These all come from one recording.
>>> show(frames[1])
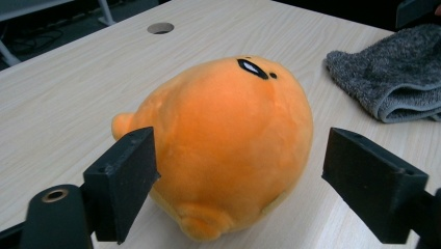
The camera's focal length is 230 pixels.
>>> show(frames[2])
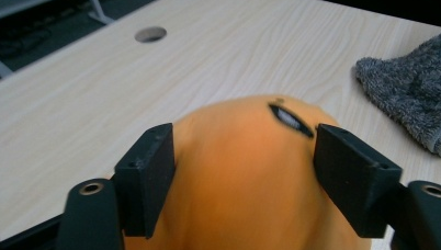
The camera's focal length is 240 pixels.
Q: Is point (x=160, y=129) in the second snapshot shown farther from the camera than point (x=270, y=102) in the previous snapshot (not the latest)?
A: No
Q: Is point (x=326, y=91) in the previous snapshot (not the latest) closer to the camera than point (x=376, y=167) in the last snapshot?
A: No
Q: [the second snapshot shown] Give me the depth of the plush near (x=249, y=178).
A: Approximately 0.099 m
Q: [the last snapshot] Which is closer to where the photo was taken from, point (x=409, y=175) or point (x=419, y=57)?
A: Point (x=409, y=175)
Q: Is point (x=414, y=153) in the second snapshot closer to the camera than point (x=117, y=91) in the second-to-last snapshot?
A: Yes
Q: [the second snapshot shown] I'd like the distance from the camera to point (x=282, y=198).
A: Approximately 0.095 m
